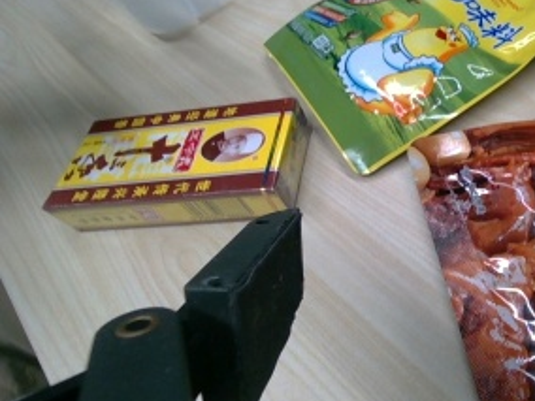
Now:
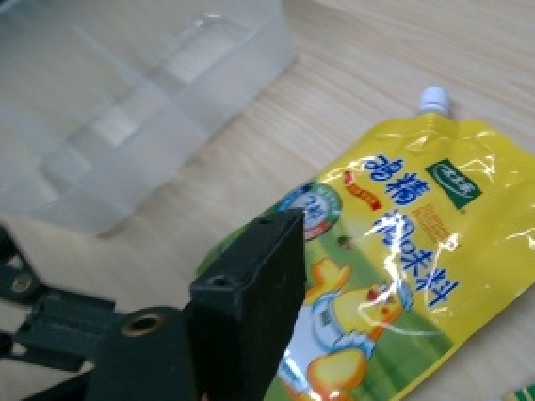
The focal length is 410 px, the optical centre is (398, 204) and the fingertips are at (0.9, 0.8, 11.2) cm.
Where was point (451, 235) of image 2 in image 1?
[514, 3]
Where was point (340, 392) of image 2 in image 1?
[409, 100]
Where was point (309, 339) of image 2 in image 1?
[380, 64]
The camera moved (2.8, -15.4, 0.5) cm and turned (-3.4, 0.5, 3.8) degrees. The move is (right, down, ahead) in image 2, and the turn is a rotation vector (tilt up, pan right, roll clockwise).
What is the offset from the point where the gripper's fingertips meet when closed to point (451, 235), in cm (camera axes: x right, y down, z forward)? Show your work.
In image 1: (514, 3)
Lens distortion: small
Corrected for the turn = (514, 3) rotated by (3.4, -0.5, -3.8) degrees = (499, -35)
Disparity in y = -35 - 235 = -270 px
Pixels from centre = -35 - 204 = -239 px
Depth = (focal length × move down - pixels from centre × move ahead) / disparity = (410 × (-15.4) - (-239) × 0.5) / (-270) = (-6314 - (-119.5)) / (-270) = -6194.5 / (-270) = 22.9 cm
Right of the camera = (x - centre x) × depth / focal length = (451 - 398) × 22.9 / 410 = 3.0 cm
Down from the camera = (y - centre y) × depth / focal length = (235 - 204) × 22.9 / 410 = 1.7 cm
Offset = (right, down, depth) - fingertips = (3.0, 1.7, 22.9) - (0.9, 0.8, 11.2) = (2.1, 0.9, 11.7) cm
Would closing now pinch that exact spot? no
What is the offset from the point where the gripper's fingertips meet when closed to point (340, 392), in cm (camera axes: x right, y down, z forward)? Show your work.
In image 1: (409, 100)
Lens distortion: small
Corrected for the turn = (409, 100) rotated by (3.4, -0.5, -3.8) degrees = (398, 73)
Disparity in y = 73 - 392 = -319 px
Pixels from centre = 73 - 204 = -131 px
Depth = (focal length × move down - pixels from centre × move ahead) / disparity = (410 × (-15.4) - (-131) × 0.5) / (-319) = (-6314 - (-65.5)) / (-319) = -6248.5 / (-319) = 19.6 cm
Right of the camera = (x - centre x) × depth / focal length = (340 - 398) × 19.6 / 410 = -2.8 cm
Down from the camera = (y - centre y) × depth / focal length = (392 - 204) × 19.6 / 410 = 9.0 cm
Offset = (right, down, depth) - fingertips = (-2.8, 9.0, 19.6) - (0.9, 0.8, 11.2) = (-3.7, 8.2, 8.4) cm
Would closing now pinch that exact spot? no
